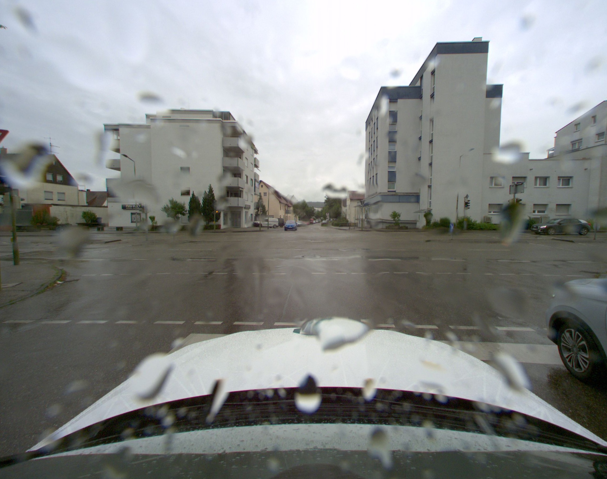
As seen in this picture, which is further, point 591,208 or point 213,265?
point 591,208

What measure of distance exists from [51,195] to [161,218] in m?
18.1

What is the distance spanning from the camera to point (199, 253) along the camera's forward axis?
48.8ft

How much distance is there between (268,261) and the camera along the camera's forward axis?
12.2 metres

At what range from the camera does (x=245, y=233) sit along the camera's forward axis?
29.0 m

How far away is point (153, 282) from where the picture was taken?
796cm

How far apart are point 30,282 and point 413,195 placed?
37282 millimetres

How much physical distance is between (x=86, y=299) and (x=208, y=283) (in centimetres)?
267

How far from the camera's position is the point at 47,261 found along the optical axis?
44.7 feet

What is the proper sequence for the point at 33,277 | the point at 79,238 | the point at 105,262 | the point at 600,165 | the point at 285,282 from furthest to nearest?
the point at 600,165 > the point at 79,238 > the point at 105,262 > the point at 33,277 > the point at 285,282

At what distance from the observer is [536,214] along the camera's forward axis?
1200 inches

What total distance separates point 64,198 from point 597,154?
237 ft

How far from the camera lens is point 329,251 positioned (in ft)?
48.9

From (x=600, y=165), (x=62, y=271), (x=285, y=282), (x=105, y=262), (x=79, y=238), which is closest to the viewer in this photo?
(x=285, y=282)

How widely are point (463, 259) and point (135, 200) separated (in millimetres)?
41919

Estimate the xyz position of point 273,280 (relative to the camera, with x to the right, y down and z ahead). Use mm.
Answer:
(-897, 1226, 8117)

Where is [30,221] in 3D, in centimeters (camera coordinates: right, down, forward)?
(-3364, -225, 3305)

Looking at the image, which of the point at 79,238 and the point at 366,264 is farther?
the point at 79,238

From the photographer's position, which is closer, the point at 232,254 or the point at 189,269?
the point at 189,269

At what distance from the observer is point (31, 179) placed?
118 feet

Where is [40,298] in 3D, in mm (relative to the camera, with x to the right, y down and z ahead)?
(-6454, 1419, 6664)

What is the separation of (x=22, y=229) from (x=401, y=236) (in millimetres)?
42768

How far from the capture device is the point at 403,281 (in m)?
7.49
